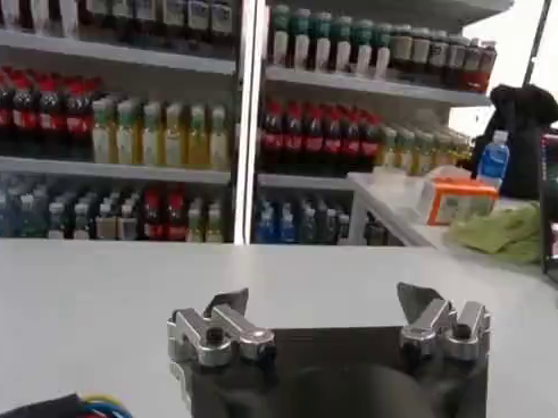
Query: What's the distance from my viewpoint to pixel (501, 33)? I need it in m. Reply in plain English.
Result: The depth is 1.74 meters.
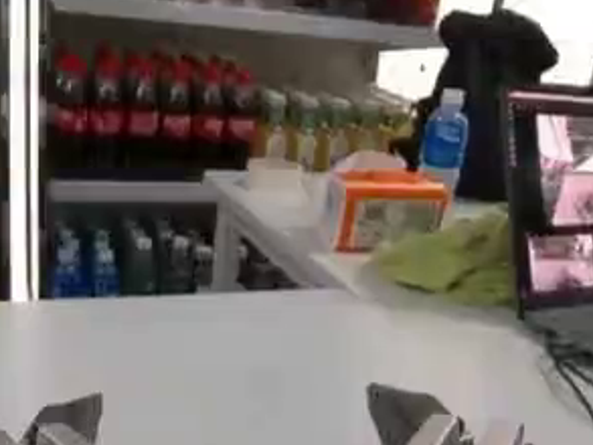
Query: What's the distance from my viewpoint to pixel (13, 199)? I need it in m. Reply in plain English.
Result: The depth is 1.17 meters.
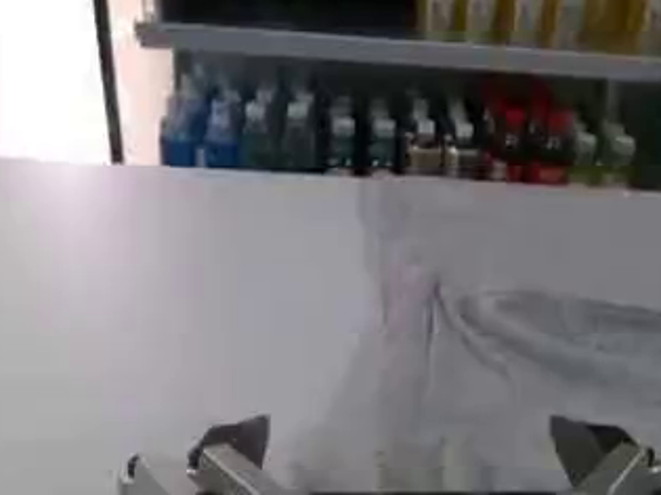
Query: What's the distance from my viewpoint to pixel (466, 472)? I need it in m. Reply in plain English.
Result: The depth is 0.23 meters.
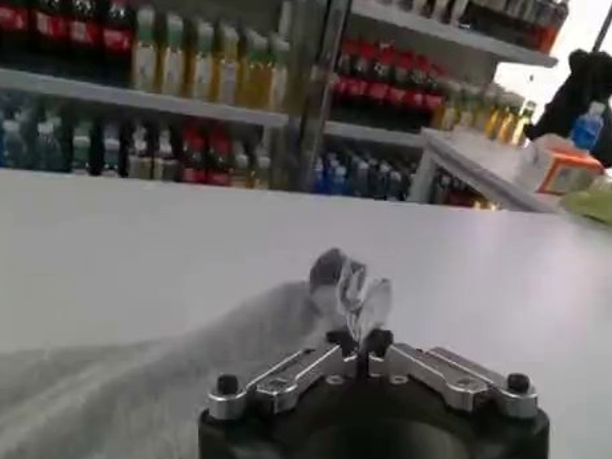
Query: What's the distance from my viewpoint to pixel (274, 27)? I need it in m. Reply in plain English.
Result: The depth is 1.55 meters.
